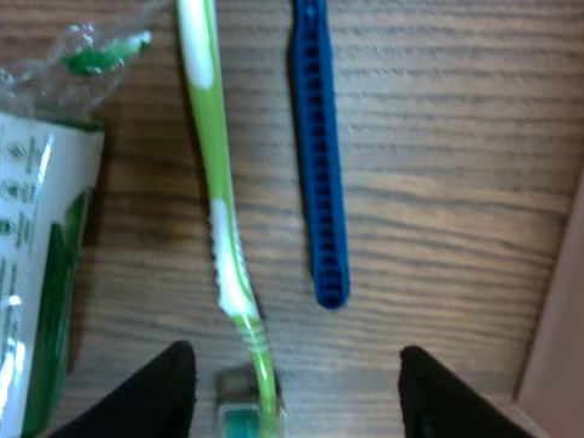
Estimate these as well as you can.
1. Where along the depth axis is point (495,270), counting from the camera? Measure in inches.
5.7 in
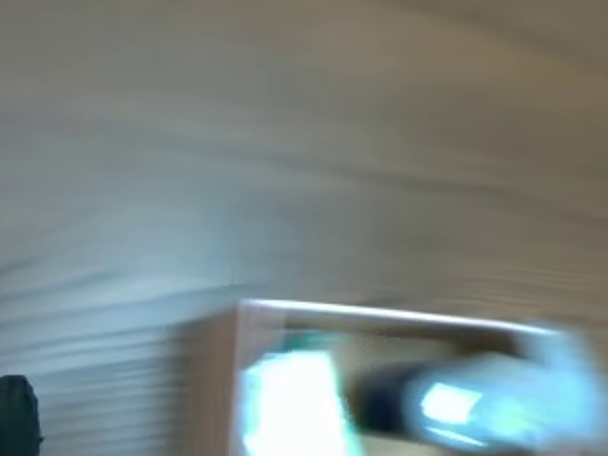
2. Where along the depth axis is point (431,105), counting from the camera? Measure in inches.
19.9 in
